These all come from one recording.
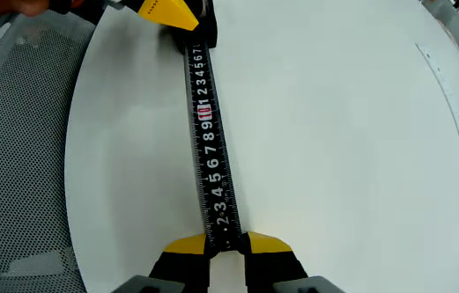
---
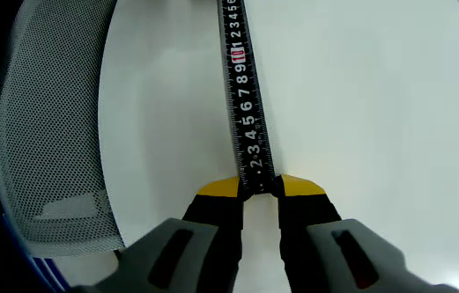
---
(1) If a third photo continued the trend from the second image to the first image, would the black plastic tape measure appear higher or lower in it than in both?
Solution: lower
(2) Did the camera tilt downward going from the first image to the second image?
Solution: yes
